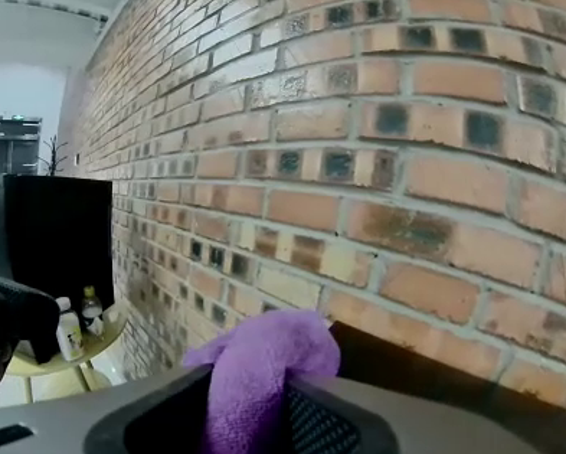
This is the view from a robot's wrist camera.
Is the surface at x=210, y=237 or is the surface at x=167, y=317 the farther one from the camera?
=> The surface at x=167, y=317
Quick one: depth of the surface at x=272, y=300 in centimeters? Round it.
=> 34 cm
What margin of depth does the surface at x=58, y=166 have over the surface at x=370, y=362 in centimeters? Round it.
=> 156 cm
